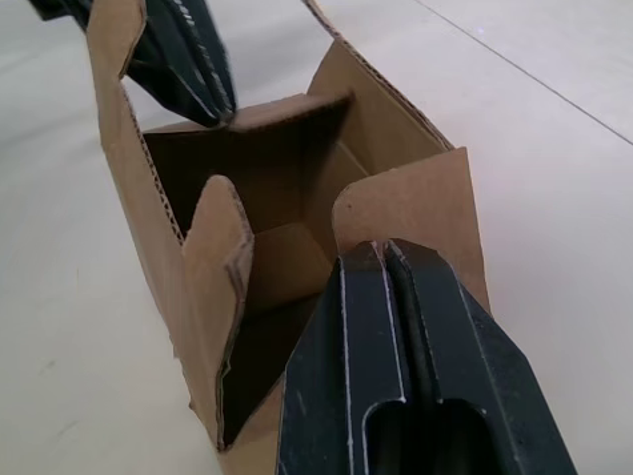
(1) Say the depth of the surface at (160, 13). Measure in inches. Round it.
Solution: Roughly 5 inches from the viewpoint.
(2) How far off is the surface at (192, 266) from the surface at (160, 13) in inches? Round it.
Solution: Around 3 inches.
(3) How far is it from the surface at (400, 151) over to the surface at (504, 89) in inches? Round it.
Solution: I get 7 inches.
